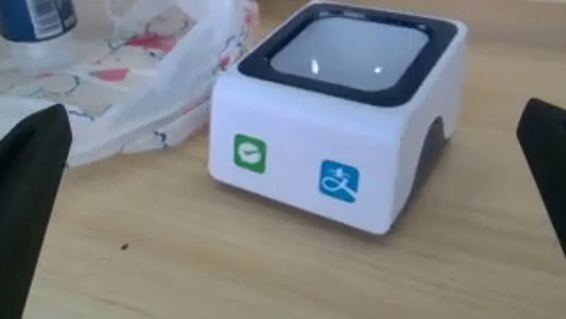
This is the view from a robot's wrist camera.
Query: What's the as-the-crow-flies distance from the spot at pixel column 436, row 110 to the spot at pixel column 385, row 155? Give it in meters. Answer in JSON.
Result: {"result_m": 0.059}
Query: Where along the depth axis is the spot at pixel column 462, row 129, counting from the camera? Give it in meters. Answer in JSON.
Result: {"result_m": 0.367}
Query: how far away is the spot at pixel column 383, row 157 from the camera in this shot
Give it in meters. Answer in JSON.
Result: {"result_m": 0.257}
